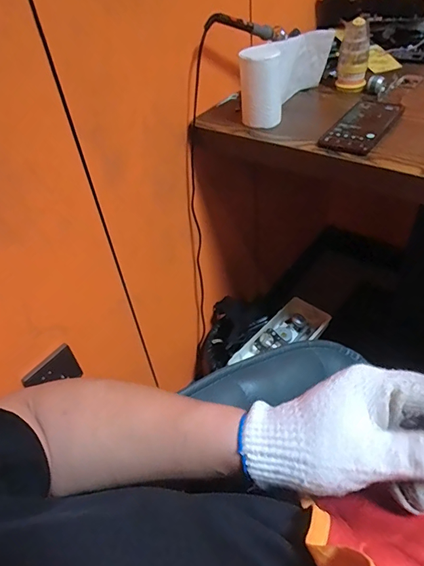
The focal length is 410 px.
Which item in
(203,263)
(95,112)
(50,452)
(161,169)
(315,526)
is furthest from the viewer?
(203,263)

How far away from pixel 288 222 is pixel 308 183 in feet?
0.359

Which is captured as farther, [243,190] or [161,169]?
[243,190]

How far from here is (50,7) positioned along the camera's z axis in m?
0.412

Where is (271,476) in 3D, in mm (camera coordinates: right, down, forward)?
(41, 133, 284)

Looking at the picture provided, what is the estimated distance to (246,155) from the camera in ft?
2.687

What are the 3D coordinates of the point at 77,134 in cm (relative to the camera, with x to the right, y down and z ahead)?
(-16.8, -18.5, 51.6)

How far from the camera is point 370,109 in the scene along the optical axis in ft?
2.059

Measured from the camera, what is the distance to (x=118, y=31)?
1.655 ft

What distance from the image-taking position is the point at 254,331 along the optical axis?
0.955 m

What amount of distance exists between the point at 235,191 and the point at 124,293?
0.321 metres

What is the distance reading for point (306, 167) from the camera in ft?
3.274

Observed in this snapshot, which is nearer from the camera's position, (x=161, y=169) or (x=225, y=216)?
(x=161, y=169)

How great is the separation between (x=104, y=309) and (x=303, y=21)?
66.6cm

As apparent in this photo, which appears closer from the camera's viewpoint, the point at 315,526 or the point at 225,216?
the point at 315,526

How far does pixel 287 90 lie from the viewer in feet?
2.217

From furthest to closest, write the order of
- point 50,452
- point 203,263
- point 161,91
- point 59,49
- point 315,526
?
point 203,263 > point 161,91 > point 59,49 > point 50,452 > point 315,526

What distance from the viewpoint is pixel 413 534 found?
0.266 meters

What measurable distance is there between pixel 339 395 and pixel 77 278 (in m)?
0.468

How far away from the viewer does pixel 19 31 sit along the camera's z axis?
469mm

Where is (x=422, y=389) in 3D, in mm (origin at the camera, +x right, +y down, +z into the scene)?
(137, 70, 269)

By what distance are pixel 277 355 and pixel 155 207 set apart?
329 millimetres

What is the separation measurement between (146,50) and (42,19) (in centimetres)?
17.0
